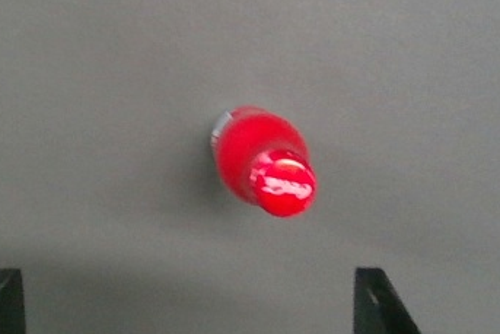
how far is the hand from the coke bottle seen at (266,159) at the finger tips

100 mm

